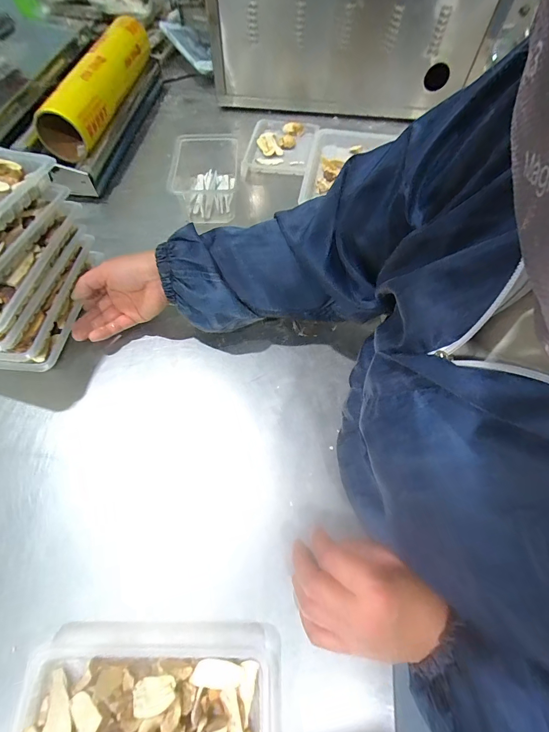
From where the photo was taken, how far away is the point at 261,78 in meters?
0.75

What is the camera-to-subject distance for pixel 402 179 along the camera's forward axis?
278 mm

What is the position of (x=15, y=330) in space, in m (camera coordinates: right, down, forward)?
(-0.288, -0.039, 0.366)

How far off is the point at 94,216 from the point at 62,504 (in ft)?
1.55

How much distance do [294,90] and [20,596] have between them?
109.8 cm

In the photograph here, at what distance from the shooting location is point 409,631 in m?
0.27

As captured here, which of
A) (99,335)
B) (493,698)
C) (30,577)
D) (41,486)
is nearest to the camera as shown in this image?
(493,698)

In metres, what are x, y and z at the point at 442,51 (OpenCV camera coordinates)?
(0.324, -0.610, 0.663)

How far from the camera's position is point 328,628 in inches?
10.92

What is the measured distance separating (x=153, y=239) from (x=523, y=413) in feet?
2.06

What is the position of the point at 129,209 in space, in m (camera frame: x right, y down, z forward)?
(-0.267, -0.287, 0.611)

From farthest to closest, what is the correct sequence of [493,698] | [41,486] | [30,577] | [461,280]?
[41,486], [30,577], [493,698], [461,280]

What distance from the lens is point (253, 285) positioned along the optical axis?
15.33 inches

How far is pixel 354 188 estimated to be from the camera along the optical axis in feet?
1.05

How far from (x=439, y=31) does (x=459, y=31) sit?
0.04 meters

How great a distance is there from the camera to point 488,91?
23.0 cm

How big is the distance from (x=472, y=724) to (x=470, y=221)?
0.35m

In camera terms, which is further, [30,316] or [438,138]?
[30,316]

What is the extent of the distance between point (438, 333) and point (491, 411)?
2.47 inches

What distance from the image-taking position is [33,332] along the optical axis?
39.3 centimetres

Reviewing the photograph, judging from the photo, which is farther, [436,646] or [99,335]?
[99,335]

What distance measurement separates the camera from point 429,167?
0.26m

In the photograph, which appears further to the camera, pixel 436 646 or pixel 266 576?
pixel 266 576
